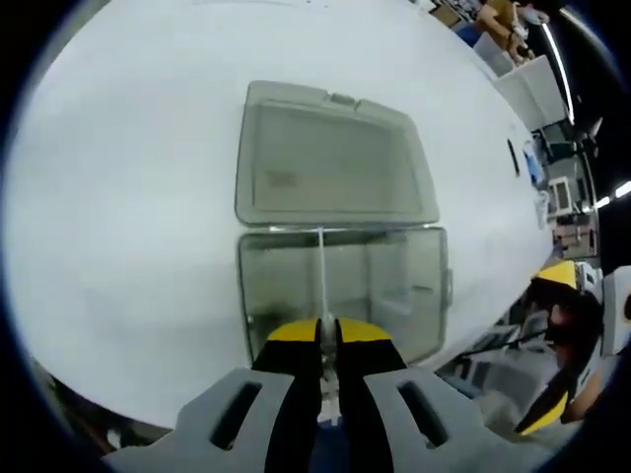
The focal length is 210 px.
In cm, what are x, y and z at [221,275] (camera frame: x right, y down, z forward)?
(-7.5, 3.4, 13.8)

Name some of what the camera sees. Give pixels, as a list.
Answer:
- thin clear divider (322,276)
- white table (128,197)
- clear plastic box (340,286)

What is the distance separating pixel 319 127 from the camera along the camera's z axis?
159 mm

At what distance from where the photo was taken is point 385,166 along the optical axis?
178 mm

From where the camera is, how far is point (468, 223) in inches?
9.89

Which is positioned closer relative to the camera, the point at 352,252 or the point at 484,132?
the point at 352,252

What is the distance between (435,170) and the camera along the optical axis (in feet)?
0.761

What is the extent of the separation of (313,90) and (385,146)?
0.278ft

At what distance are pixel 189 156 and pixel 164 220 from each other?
0.178 ft

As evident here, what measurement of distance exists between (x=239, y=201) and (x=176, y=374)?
0.521ft

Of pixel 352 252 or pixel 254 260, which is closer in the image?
pixel 254 260

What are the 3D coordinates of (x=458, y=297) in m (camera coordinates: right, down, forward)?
(0.183, 0.092, 0.231)

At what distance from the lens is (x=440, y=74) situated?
11.71 inches

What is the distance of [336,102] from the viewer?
6.35 inches

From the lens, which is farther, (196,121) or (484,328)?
(484,328)

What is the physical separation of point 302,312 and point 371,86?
260 mm

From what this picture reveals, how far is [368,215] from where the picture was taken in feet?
0.517

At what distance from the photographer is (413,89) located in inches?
9.62
